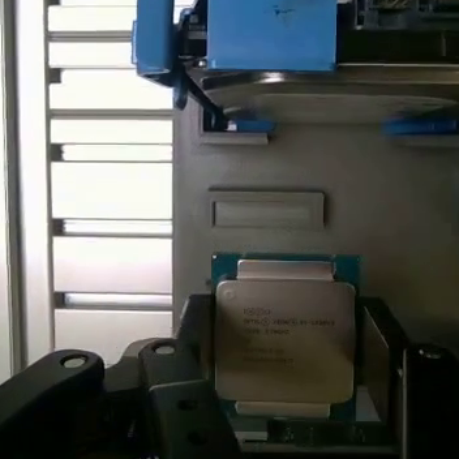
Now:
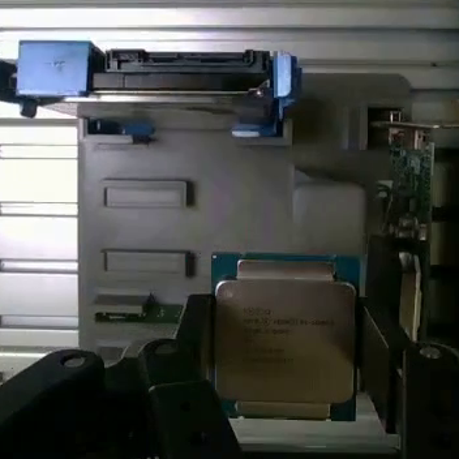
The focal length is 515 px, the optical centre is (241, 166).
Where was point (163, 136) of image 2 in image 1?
[289, 133]
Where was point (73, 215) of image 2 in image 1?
[164, 235]
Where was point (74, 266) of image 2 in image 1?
[167, 300]
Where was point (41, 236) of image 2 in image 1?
[121, 263]
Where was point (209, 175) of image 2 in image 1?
[348, 185]
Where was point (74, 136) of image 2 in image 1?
[169, 133]
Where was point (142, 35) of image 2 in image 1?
hidden
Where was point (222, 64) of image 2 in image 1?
out of view
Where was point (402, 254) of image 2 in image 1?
out of view
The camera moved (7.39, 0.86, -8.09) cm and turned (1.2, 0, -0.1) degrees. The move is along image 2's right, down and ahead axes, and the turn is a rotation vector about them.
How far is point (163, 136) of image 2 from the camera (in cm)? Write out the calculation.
Same point in image 1: (289, 133)
Lens distortion: small
Corrected for the turn = (289, 133) rotated by (-1.2, 0, 0.1) degrees = (289, 144)
Disparity in x = 289 − 163 = 126 px
Pixels from centre = 289 − 241 = 48 px
Depth = (focal length × move right − pixels from centre × move ahead) ÷ disparity = (515 × 7.39 − 48 × (-8.09)) ÷ 126 = (3805.85 − (-388.32)) ÷ 126 = 4194.17 ÷ 126 = 33.3 cm
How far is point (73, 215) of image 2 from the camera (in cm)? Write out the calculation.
Same point in image 1: (164, 235)
Lens distortion: small
Corrected for the turn = (164, 235) rotated by (-1.2, 0, 0.1) degrees = (164, 246)
Disparity in x = 164 − 73 = 91 px
Pixels from centre = 164 − 241 = -77 px
Depth = (focal length × move right − pixels from centre × move ahead) ÷ disparity = (515 × 7.39 − (-77) × (-8.09)) ÷ 91 = (3805.85 − 622.93) ÷ 91 = 3182.92 ÷ 91 = 35.0 cm
